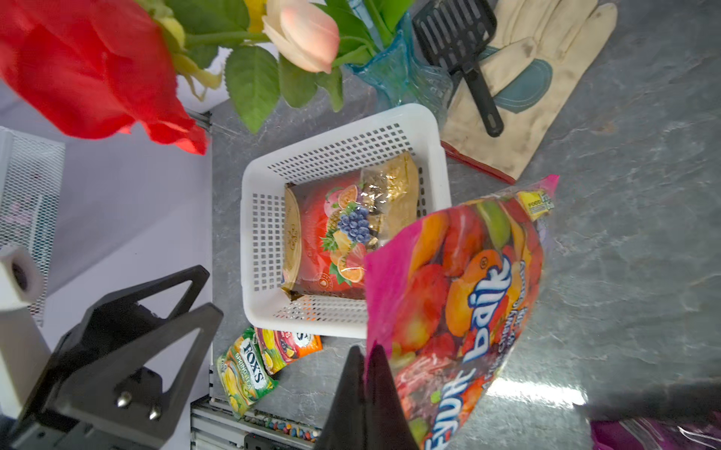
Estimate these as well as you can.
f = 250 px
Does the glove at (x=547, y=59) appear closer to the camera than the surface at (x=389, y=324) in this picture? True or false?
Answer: false
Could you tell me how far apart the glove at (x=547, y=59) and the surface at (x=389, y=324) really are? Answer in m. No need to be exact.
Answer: approximately 0.40 m
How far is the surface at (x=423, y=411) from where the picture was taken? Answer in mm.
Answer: approximately 110 mm
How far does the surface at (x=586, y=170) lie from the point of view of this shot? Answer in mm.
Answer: approximately 307 mm
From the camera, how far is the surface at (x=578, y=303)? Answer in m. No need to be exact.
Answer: approximately 0.30 m
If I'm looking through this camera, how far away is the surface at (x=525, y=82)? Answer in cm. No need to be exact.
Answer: approximately 34 cm
